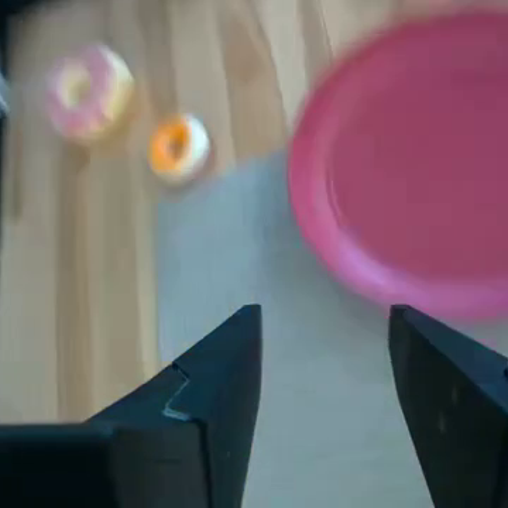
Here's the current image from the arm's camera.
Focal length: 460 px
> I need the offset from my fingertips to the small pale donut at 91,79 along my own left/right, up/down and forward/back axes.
17.6 cm to the left / 5.8 cm up / 30.4 cm forward
